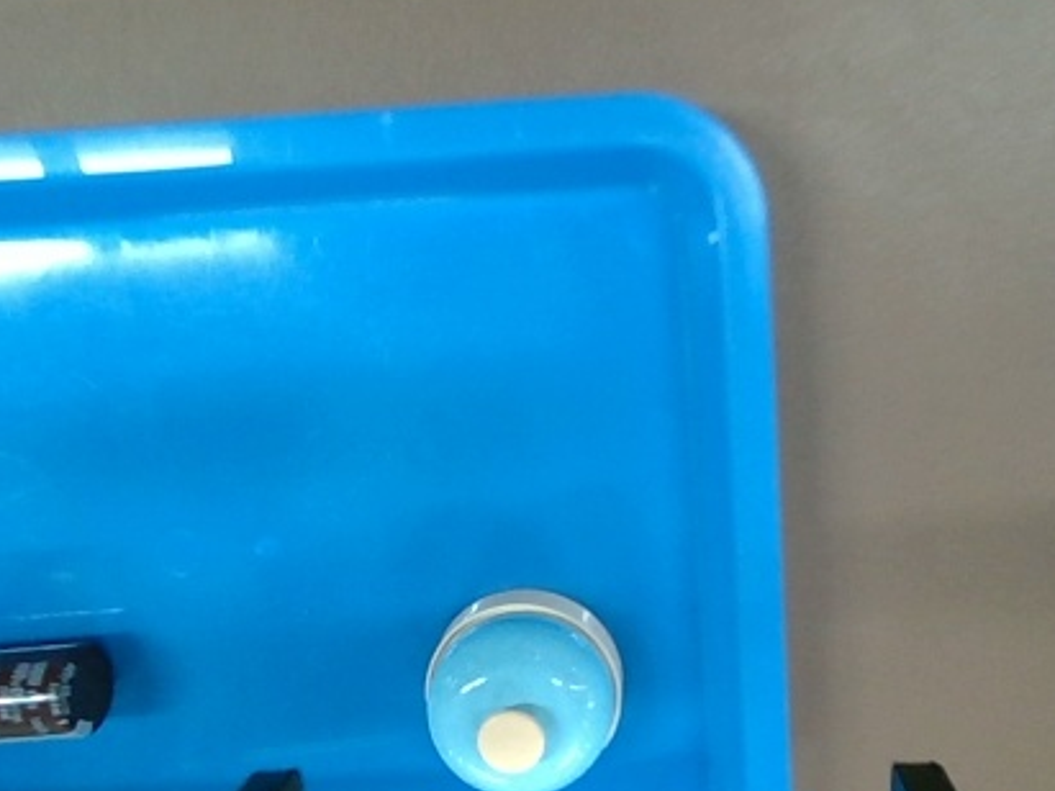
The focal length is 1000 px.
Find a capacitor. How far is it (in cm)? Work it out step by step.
Pixel: (19, 694)
Edge pixels: (12, 649), (20, 741)
Apparent size = √((20 − 12)² + (741 − 649)²) = 92 px
Real size ≈ 2.9 cm
Distance from the camera = focal length × real size / apparent size = 1000 × 2.9 / 92 = 31.5 cm
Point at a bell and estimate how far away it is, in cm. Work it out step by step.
Pixel: (519, 689)
Edge pixels: (424, 693), (622, 693)
Apparent size = 622 − 424 = 198 px
Real size ≈ 6.2 cm
Distance from the camera = focal length × real size / apparent size = 1000 × 6.2 / 198 = 31.3 cm
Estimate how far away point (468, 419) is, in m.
0.319
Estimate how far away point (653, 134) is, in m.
0.274
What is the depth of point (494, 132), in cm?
27.3
